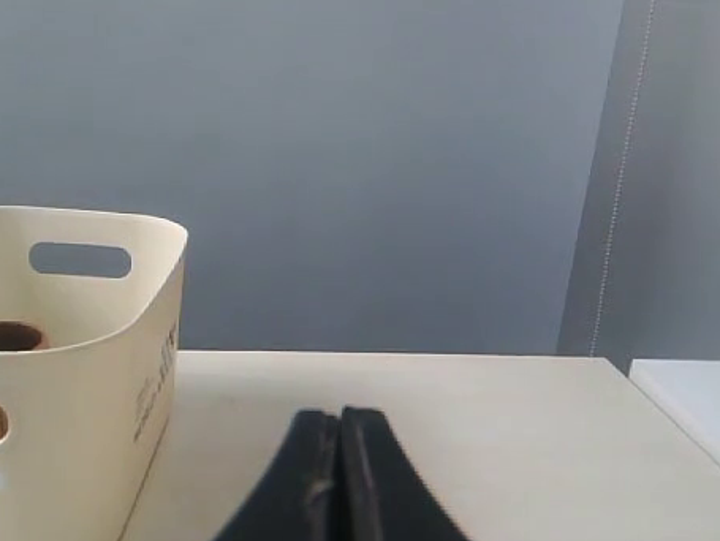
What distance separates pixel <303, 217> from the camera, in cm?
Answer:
102.8 centimeters
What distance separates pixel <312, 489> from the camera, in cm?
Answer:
9.1 centimeters
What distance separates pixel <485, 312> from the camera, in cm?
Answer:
112.1 centimeters
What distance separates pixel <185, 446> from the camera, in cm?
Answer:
55.3 centimeters
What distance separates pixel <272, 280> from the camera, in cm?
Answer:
105.0 centimeters
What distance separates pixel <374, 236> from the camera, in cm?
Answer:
105.4 centimeters
